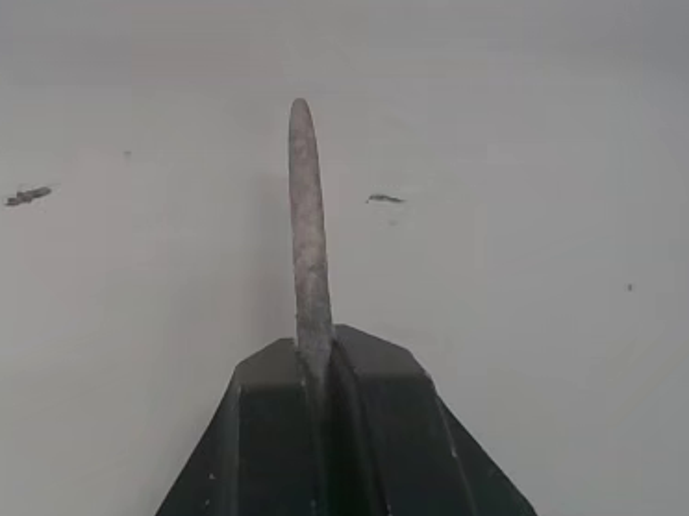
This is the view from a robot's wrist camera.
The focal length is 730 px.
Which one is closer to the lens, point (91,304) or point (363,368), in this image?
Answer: Between point (91,304) and point (363,368), the one more in the foreground is point (363,368).
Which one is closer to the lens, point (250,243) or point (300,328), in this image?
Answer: Between point (250,243) and point (300,328), the one more in the foreground is point (300,328).
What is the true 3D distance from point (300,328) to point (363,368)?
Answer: In the real scene, point (300,328) and point (363,368) are separated by 1.8 cm, point to point.
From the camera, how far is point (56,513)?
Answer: Along the camera's viewing axis, point (56,513) is 9.3 cm out.
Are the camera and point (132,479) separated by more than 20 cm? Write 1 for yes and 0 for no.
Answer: 0
